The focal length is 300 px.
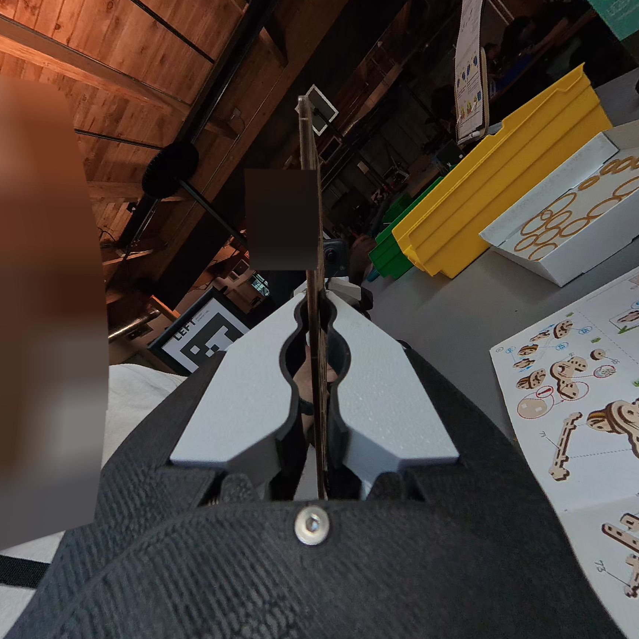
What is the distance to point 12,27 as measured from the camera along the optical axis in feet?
6.299

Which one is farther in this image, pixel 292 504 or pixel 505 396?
pixel 505 396

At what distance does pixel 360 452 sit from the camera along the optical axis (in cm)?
6.9

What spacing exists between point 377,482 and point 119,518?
0.049 metres

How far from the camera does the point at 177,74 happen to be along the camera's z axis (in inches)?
131.32

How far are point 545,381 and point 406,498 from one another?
0.626 feet

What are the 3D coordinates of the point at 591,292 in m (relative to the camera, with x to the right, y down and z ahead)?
(0.215, -0.021, 0.237)

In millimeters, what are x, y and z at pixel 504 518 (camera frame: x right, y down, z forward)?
(34, 36, 55)

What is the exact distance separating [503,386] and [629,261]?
0.136m

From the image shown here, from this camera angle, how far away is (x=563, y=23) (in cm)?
266.1

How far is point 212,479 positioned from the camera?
6.1 cm

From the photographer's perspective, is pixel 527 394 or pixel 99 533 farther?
pixel 527 394

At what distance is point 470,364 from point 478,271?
191 millimetres

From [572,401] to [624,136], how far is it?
0.357 m

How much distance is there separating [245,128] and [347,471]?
18.544 ft

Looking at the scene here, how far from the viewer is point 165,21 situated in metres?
2.758

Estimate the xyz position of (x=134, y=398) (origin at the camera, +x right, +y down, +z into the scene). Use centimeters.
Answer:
(-24.6, 10.5, 39.4)

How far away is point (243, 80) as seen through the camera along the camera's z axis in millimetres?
4340

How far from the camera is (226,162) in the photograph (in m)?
4.931

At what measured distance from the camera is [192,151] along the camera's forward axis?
1.788 metres

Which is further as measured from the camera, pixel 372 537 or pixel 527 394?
pixel 527 394
